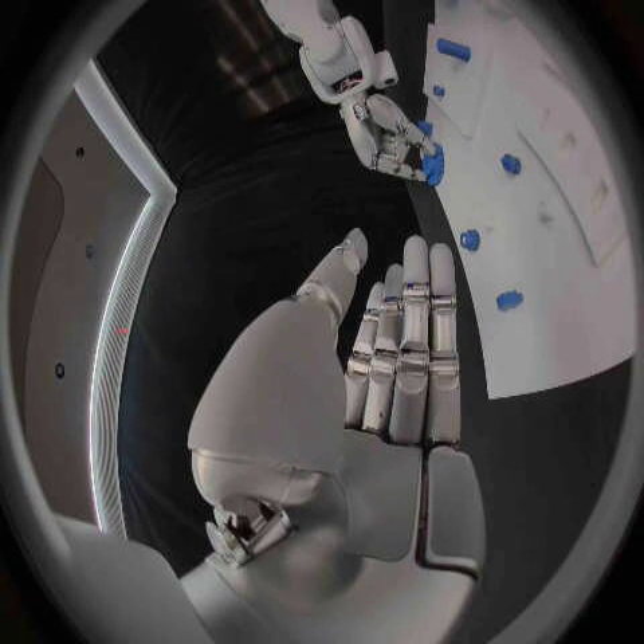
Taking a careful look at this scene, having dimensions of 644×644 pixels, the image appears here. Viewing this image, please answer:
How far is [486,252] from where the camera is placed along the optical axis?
0.565 feet

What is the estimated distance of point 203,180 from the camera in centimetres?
111.1

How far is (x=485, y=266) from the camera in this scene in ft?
0.587

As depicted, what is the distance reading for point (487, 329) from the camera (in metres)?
0.181

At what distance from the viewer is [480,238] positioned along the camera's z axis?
0.587 ft
